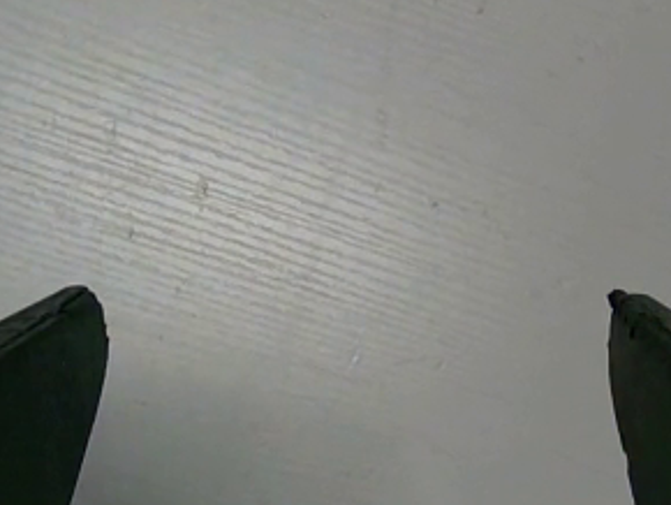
How far is it from the spot at pixel <452, 63> over to the spot at pixel <313, 202>?
(a) 3.3 cm (b) 7.2 cm
Answer: b
depth of the spot at pixel <24, 207>
(a) 57.0 cm (b) 27.3 cm
Answer: b
Report the depth value at the spot at pixel <549, 112>.
(a) 32.5 cm (b) 51.5 cm (c) 81.4 cm (d) 128.8 cm
Answer: a
What's the depth of the spot at pixel <135, 72> in this frame?
(a) 97.9 cm (b) 15.3 cm (c) 28.4 cm (d) 52.8 cm
Answer: c
Give me the range from the camera to the spot at pixel <625, 337>.
(a) 8.2 cm (b) 13.6 cm
Answer: b
